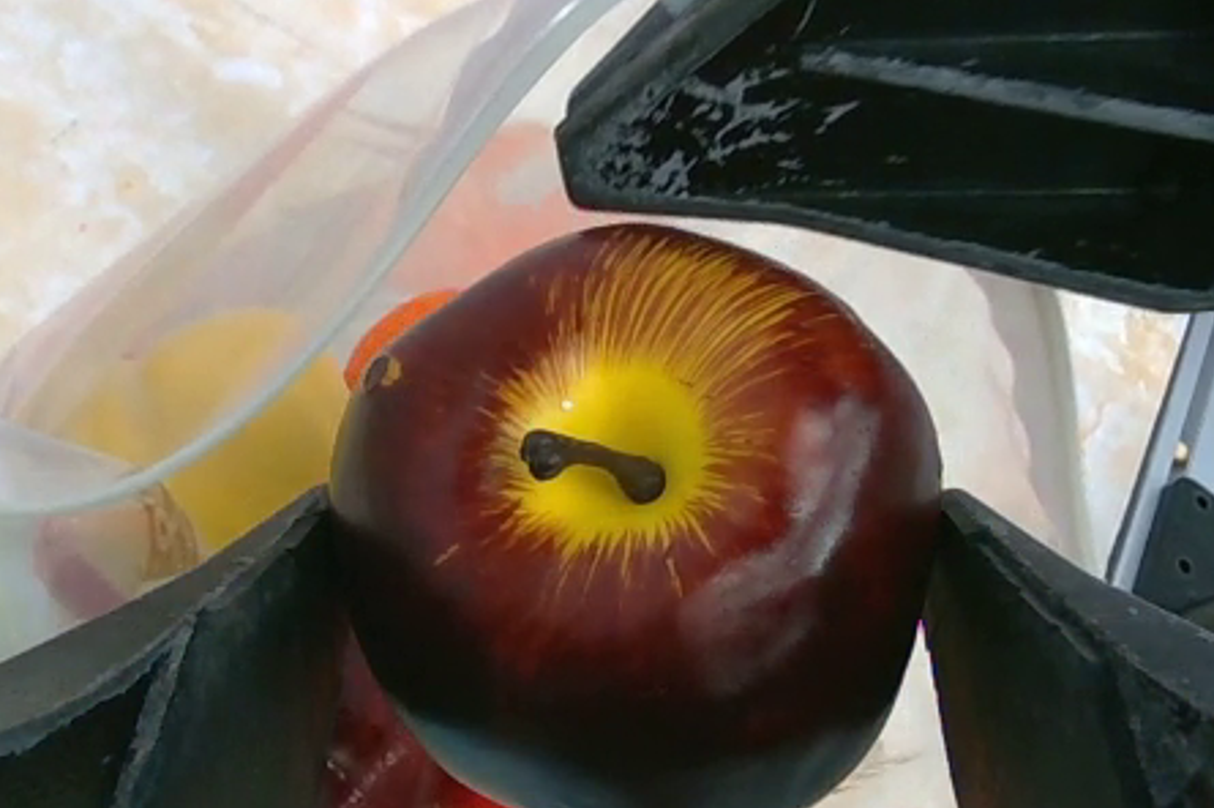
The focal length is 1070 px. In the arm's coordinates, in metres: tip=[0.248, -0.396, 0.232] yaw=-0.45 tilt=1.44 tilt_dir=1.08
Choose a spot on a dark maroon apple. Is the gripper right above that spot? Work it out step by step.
Dark maroon apple: pixel (637, 476)
Where the gripper would land: (642, 518)
Offset right in the picture ≈ -0.014 m
Offset up in the picture ≈ -0.013 m (measured parallel to the ground, though from here the point appears above the landing spot)
Picture right, in the arm's axes = (cos(yaw), sin(yaw)) = (cos(-0.45), sin(-0.45)) = (0.900, -0.435)
Picture up, in the arm's axes = (-sin(yaw), cos(yaw)) = (0.435, 0.900)
Move = offset right × picture right + offset up × picture up = -0.014 × (0.900, -0.435) + (-0.013) × (0.435, 0.900) = (-0.018, -0.006) m
Goal = tip + move = (0.248, -0.396) + (-0.018, -0.006) = (0.230, -0.402) m
Length of the move = √((-0.018)² + (-0.006)²) = 0.019 m
Lined up (within 0.02 m)? 0.019 < 0.02, so yes
